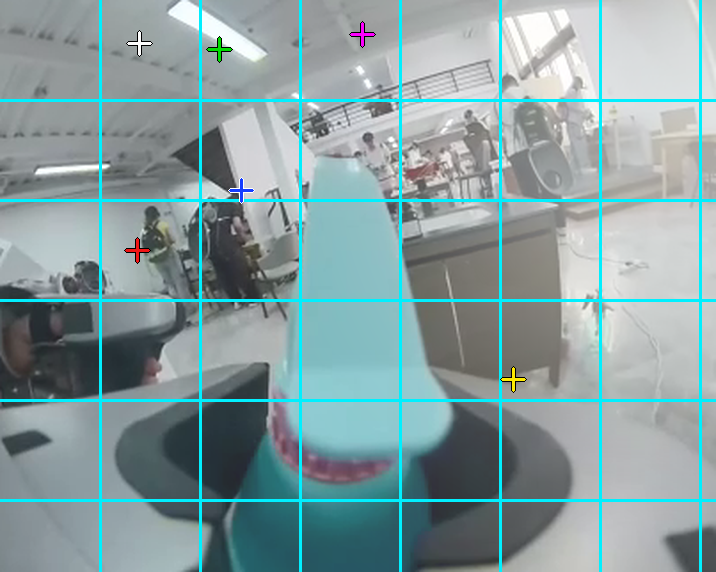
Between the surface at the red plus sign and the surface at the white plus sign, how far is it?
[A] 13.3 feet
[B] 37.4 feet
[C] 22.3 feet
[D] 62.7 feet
[A] 13.3 feet
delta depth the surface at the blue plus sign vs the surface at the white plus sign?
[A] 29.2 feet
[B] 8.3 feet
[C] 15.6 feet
[B] 8.3 feet
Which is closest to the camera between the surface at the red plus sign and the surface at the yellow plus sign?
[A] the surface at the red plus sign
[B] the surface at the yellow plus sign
[B] the surface at the yellow plus sign
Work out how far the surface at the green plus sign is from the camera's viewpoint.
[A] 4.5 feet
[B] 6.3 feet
[B] 6.3 feet
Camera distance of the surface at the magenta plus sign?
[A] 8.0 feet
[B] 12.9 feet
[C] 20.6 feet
[A] 8.0 feet
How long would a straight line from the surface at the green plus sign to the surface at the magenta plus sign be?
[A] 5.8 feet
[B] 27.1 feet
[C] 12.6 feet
[A] 5.8 feet
